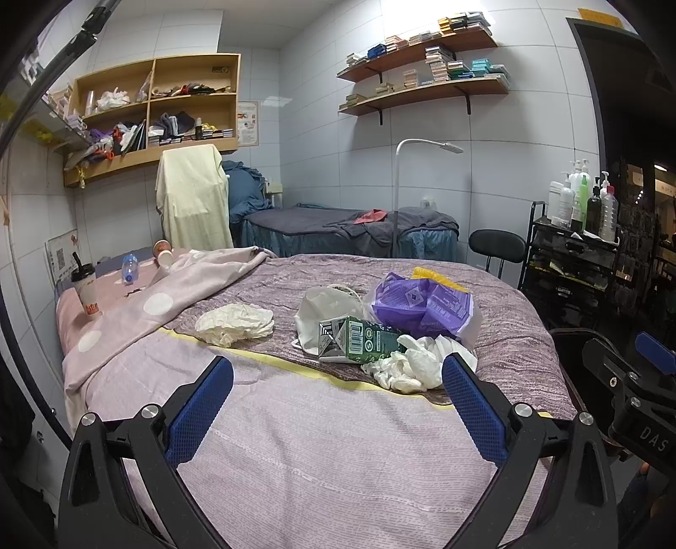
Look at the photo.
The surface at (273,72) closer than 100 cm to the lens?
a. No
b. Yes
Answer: a
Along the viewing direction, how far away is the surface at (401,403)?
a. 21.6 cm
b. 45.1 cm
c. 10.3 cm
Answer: a
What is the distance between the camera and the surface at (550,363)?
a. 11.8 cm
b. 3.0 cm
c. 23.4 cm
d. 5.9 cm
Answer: c
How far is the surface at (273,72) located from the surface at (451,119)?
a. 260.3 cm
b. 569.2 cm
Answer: a
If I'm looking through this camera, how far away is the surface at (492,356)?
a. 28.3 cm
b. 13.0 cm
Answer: a
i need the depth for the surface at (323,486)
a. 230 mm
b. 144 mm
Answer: b
